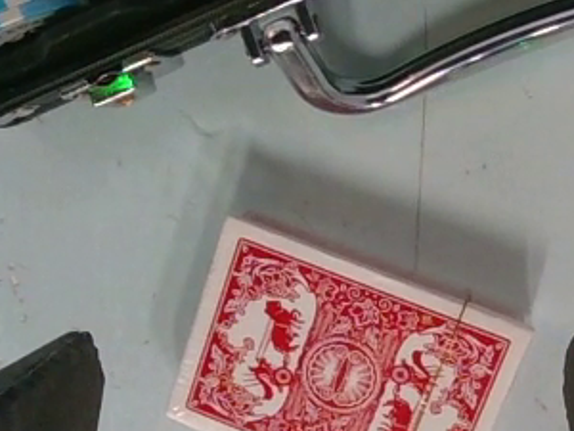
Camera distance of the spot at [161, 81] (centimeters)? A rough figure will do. 25
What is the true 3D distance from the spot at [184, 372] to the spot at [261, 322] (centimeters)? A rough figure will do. 3
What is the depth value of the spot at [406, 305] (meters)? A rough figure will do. 0.22
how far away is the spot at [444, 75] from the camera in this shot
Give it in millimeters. 223
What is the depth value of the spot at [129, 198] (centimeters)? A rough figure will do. 26
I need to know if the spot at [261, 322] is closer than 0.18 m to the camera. No
